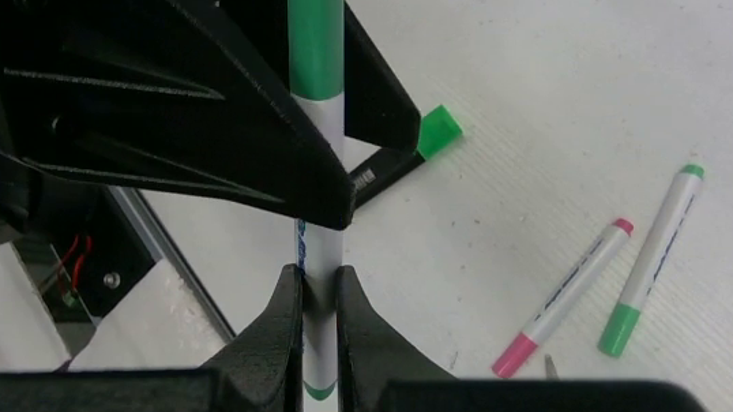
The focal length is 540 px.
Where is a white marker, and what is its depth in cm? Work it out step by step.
Location: (681, 193)
Edge pixels: (606, 353), (695, 165)
Size in pixels = √((695 - 606)² + (353 - 165)²) = 208 px
Real size ≈ 12.4 cm
Distance = focal length × real size / size in pixels = 540 × 12.4 / 208 = 32.2 cm
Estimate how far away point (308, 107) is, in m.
0.117
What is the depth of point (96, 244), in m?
0.454
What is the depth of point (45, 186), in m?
0.407
